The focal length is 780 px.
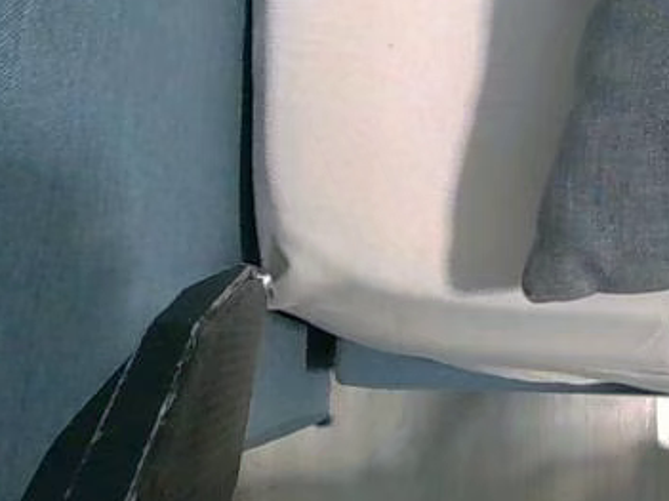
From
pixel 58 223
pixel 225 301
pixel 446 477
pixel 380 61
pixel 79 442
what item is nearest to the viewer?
pixel 79 442

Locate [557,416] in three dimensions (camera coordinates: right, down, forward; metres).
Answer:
(0.202, 0.150, 0.688)

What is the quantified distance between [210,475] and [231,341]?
0.055 feet

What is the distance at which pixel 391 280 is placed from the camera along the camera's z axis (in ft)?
1.07

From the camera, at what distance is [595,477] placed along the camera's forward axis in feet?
2.20

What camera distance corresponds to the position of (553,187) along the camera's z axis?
0.27 meters

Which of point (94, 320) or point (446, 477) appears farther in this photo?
point (446, 477)

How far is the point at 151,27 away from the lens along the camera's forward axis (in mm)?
269

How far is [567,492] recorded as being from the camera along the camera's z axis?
0.67m

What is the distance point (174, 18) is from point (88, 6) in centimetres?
6.6

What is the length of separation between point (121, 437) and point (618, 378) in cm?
28.8

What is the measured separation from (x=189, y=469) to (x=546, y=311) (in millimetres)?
236

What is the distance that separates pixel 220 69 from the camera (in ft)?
1.13

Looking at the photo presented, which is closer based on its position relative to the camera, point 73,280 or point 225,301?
point 225,301

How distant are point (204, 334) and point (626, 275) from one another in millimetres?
199

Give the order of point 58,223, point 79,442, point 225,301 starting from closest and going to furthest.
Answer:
point 79,442 → point 225,301 → point 58,223

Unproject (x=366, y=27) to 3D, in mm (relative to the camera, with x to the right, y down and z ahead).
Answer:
(15, -103, 350)

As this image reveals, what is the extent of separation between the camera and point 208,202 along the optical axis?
0.34m

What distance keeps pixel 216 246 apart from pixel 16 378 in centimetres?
15.2

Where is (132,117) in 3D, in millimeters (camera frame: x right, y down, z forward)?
(-65, -44, 258)

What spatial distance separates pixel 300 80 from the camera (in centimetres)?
35.2

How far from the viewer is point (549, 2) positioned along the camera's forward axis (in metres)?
0.33

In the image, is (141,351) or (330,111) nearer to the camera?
(141,351)
